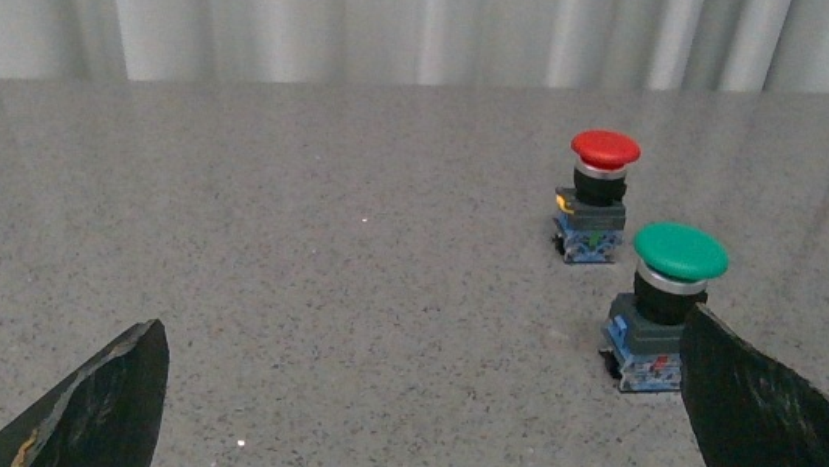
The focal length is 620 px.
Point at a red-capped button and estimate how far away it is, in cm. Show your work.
Pixel: (602, 148)
Edges: (573, 149), (640, 149)
Size in the image = 640 − 573 = 67 px
Physical size ≈ 3.7 cm
Distance from the camera = focal length × physical size ÷ size in the image = 620 × 3.7 ÷ 67 = 34.2 cm
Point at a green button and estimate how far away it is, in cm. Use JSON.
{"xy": [683, 252], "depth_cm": 26.2}
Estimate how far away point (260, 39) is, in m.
0.67
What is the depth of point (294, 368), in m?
0.30
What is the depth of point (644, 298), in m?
0.28
